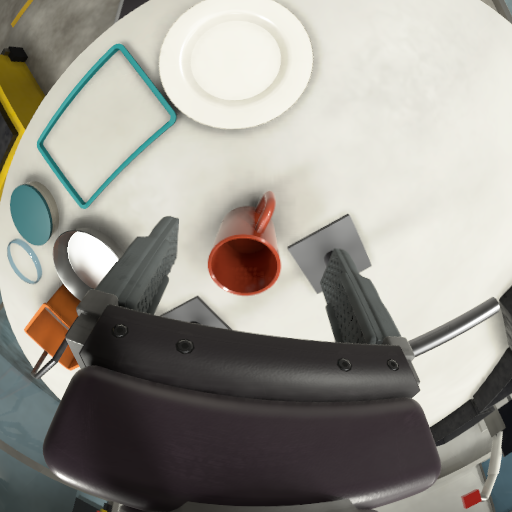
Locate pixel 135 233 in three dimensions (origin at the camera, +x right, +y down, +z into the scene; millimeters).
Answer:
(-183, -34, 351)

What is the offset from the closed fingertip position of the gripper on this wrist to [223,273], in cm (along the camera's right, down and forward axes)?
(-3.8, 2.3, 14.9)

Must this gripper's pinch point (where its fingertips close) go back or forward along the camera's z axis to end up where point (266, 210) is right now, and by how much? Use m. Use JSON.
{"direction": "forward", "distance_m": 0.100}

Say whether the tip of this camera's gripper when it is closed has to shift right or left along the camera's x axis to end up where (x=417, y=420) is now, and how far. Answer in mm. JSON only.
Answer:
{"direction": "right", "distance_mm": 44}

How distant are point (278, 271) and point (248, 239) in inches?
3.83

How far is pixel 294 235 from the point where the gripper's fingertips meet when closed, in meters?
0.207

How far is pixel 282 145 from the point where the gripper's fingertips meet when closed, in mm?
192

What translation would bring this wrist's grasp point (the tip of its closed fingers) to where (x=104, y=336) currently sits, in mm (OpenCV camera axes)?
(-37, 23, -100)

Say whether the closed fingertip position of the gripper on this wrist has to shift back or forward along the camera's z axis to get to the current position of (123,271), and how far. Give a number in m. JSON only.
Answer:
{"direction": "back", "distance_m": 0.064}

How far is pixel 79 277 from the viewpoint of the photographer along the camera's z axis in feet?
1.302

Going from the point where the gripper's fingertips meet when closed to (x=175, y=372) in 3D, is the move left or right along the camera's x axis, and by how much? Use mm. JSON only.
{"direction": "left", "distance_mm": 17}

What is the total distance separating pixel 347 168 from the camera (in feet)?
0.984

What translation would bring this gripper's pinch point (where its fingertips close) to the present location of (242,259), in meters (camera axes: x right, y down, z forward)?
(-0.018, 0.007, 0.197)

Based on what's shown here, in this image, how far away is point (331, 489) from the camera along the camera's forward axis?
0.032m

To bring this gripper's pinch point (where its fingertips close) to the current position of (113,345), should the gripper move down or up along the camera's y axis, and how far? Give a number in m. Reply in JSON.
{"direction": "down", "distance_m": 0.024}

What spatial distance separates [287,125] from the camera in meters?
0.274

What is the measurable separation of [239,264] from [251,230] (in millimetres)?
88

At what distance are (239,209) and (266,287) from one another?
0.353 feet

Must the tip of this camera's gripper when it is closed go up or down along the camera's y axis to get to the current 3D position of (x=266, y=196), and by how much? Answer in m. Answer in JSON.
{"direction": "up", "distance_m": 0.063}

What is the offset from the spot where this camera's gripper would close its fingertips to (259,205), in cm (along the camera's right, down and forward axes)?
(0.5, -6.0, 15.3)
